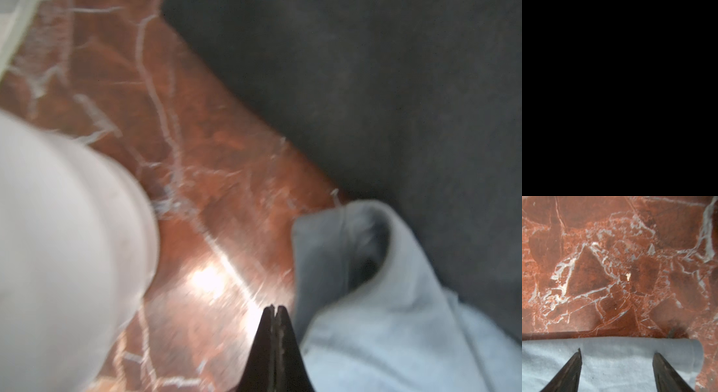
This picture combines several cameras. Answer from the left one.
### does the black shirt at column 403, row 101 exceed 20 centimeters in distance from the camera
nope

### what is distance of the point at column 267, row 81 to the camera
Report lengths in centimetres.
8.4

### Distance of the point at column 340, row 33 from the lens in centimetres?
7.4

